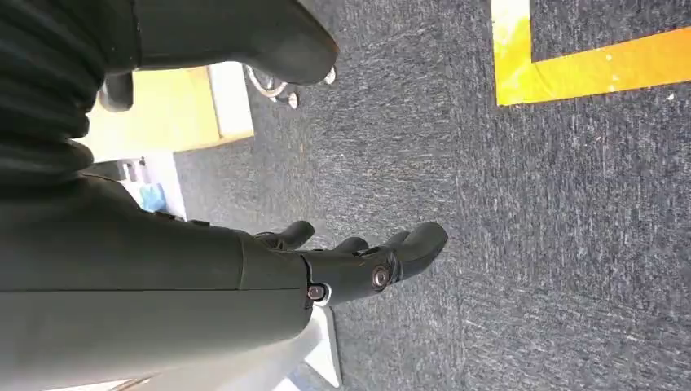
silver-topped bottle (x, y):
silver-topped bottle not visible
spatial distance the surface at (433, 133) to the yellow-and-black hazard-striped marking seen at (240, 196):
yellow-and-black hazard-striped marking not visible
